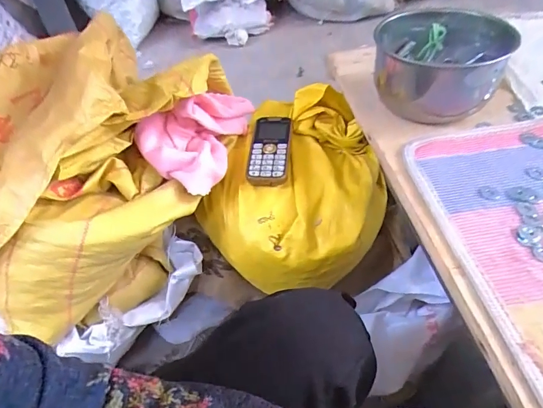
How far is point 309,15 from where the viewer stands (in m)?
1.96

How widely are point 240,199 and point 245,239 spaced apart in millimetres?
57

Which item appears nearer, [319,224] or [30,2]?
[319,224]

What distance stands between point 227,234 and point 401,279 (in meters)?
0.26

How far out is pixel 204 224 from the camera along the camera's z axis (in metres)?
0.58

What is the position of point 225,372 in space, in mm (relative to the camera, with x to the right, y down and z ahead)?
(-42, 152, 341)

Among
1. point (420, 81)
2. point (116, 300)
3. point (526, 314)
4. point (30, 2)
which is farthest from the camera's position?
point (30, 2)

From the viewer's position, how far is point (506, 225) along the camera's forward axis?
372mm

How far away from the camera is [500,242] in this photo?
0.36m

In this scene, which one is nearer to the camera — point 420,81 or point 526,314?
point 526,314

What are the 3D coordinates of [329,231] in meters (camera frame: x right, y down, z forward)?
(0.078, 0.036, 0.505)

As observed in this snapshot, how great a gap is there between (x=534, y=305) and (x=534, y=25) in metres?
0.64

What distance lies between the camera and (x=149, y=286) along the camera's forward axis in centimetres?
59.2

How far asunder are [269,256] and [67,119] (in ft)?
0.96

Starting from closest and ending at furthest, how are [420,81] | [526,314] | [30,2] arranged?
1. [526,314]
2. [420,81]
3. [30,2]

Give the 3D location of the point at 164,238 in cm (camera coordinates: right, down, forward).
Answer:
(-16.6, 5.4, 59.0)

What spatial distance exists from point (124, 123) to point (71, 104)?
0.06m

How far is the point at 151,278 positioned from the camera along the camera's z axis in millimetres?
592

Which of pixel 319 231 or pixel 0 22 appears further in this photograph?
pixel 0 22

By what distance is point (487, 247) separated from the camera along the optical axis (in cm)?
35.6

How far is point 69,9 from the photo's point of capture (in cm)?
137.7

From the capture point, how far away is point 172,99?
48.1cm

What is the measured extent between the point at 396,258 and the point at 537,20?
54.7 centimetres
